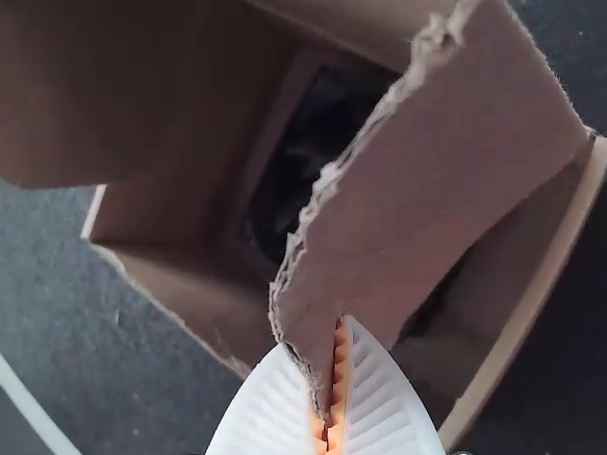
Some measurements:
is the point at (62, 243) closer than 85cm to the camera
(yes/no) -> Yes
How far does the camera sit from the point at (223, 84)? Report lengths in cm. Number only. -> 25.0
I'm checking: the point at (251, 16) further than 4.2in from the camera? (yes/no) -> Yes
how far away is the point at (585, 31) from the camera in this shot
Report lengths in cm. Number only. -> 22.5
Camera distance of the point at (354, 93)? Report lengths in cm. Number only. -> 26.2
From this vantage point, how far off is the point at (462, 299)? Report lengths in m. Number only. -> 0.246
